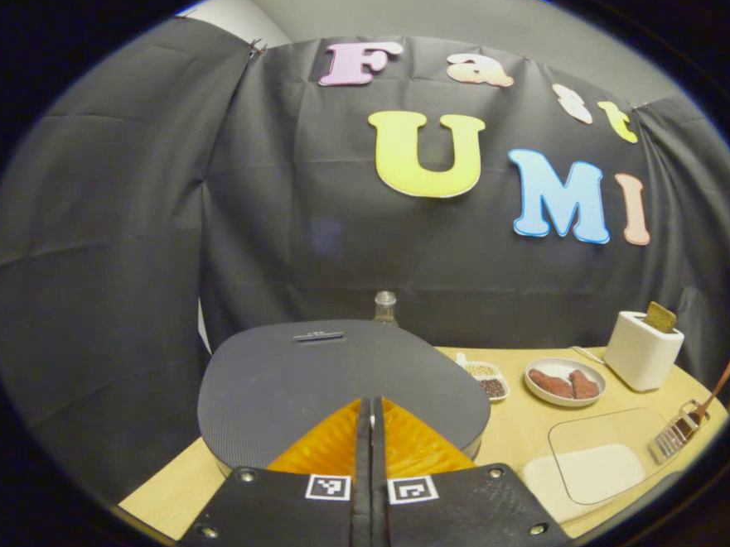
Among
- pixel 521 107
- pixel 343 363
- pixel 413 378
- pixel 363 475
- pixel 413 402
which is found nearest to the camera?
pixel 363 475

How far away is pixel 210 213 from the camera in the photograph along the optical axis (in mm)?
757

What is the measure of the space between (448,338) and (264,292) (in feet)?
1.89

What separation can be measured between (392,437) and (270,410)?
95 millimetres

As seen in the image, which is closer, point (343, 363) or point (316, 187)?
point (343, 363)

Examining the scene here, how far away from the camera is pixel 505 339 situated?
2.267 ft

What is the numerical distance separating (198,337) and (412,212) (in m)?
0.81

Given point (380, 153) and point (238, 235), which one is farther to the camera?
point (238, 235)

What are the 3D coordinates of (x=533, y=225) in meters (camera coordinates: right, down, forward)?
(0.487, -0.164, 0.647)

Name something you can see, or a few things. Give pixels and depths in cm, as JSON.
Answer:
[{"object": "shut rice cooker", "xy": [341, 381], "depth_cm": 18.9}]

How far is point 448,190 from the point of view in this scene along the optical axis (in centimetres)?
67.0

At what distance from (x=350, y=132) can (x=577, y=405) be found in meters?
0.96

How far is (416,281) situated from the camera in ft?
2.35

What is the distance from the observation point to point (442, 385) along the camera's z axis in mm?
184

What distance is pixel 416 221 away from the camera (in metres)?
0.70

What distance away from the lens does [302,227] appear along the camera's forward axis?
2.410 ft

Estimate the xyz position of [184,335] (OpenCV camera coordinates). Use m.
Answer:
(-0.580, 0.217, 0.683)

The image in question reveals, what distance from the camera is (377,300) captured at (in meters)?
0.51
